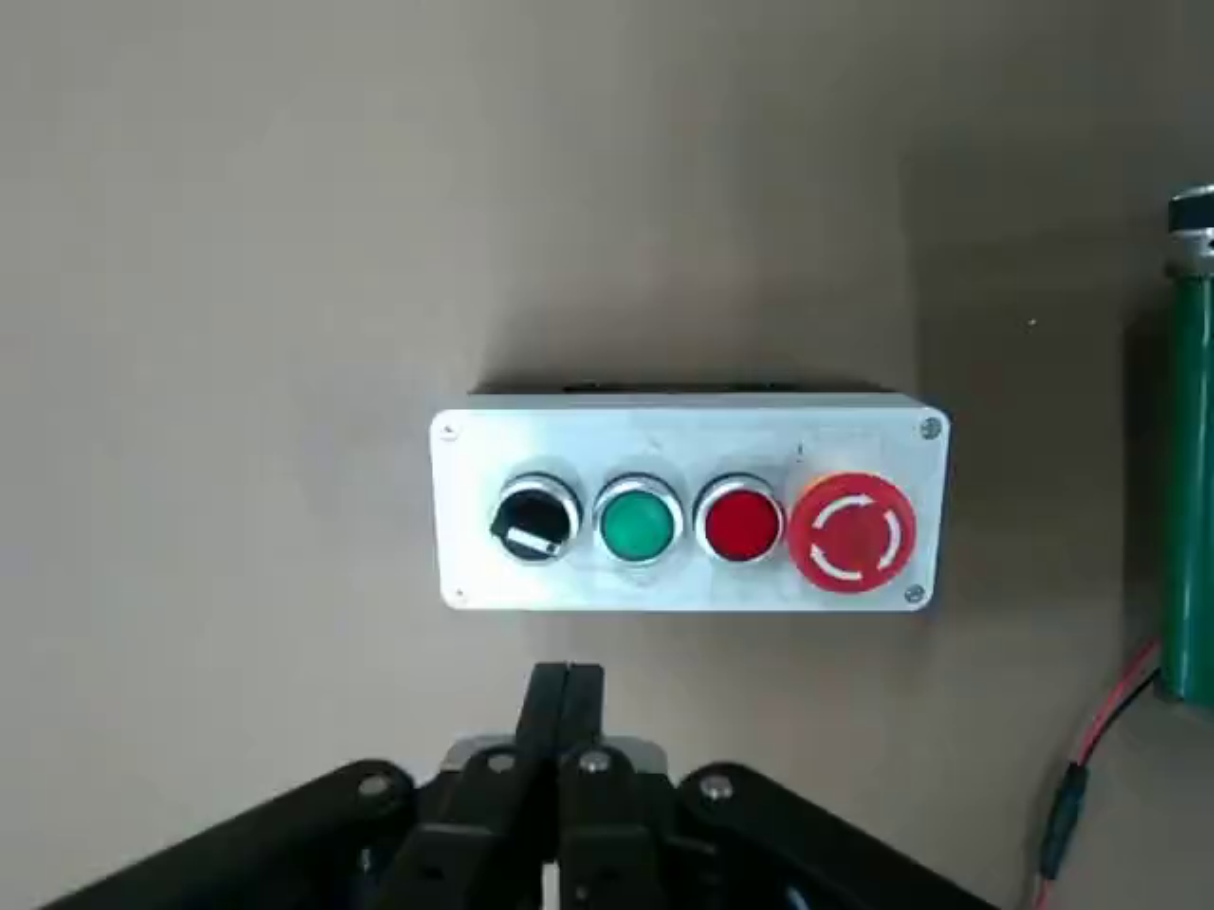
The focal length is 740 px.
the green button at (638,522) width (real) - 2.2 centimetres
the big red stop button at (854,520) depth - 22.4 centimetres
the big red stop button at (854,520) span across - 3.9 centimetres
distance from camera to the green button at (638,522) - 23.6 centimetres
